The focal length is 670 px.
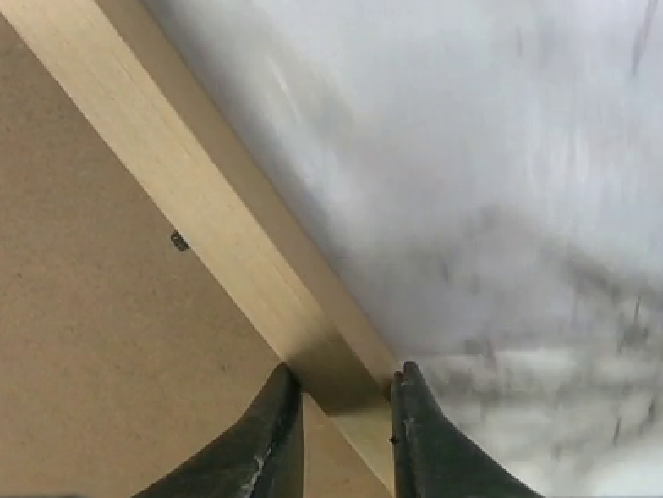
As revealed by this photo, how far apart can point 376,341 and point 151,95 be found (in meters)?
0.068

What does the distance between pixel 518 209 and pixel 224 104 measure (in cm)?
6.2

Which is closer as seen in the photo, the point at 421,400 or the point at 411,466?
the point at 411,466

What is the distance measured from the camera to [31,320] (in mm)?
149

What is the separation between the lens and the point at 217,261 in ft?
0.400

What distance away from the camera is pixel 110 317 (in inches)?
5.73

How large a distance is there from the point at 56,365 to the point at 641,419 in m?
0.140

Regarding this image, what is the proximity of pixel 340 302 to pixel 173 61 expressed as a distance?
0.182 feet

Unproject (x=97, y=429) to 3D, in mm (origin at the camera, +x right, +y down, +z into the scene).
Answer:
(-56, 43, 160)

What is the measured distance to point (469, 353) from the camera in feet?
0.504

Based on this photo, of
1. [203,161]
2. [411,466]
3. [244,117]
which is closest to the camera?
[411,466]

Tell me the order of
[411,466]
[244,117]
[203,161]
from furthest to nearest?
[244,117] > [203,161] > [411,466]

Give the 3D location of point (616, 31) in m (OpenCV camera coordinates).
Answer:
(0.050, -0.038, 0.115)

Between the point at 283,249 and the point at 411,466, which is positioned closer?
the point at 411,466

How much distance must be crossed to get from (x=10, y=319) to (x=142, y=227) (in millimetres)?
42

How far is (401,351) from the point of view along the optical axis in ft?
0.509

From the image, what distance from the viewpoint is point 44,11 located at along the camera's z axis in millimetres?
103

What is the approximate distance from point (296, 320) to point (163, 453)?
0.204ft

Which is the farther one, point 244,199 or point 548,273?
point 548,273

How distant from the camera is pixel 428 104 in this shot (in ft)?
0.416

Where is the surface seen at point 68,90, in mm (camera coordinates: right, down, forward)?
(-41, -25, 110)

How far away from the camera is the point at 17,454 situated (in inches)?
6.61

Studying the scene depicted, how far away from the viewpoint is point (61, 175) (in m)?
0.129
